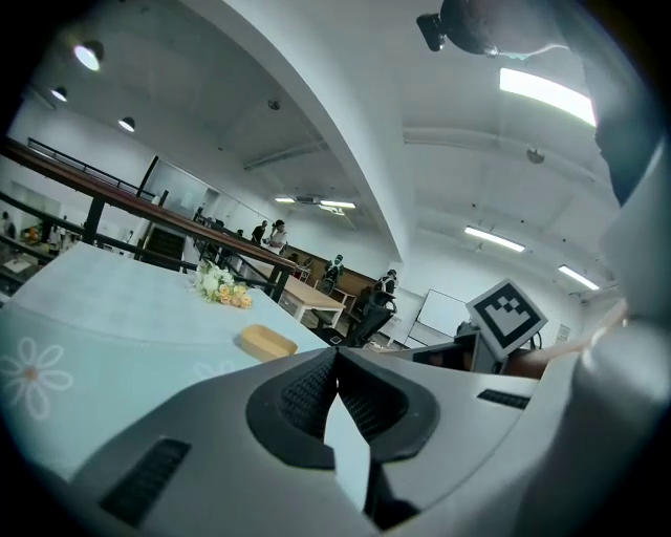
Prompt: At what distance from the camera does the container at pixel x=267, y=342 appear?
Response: The depth is 48 cm.

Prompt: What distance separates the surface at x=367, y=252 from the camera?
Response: The surface at x=367, y=252 sits about 486 cm away.

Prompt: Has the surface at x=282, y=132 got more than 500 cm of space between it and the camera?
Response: No.

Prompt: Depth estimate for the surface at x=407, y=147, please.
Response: Close to 204 cm.

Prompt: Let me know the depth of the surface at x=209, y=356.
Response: Estimated at 30 cm.

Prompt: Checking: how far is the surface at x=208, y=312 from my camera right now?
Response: About 46 cm.

